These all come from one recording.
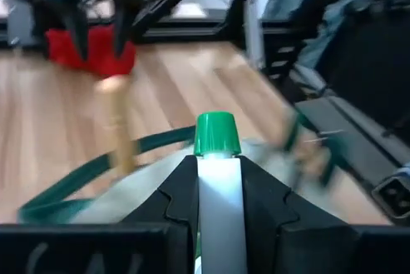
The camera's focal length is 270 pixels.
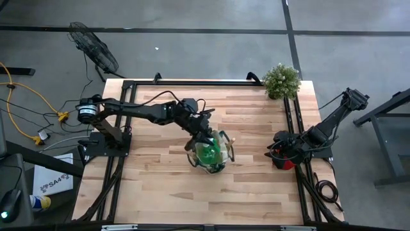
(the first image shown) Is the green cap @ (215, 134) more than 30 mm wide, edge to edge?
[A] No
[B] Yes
A
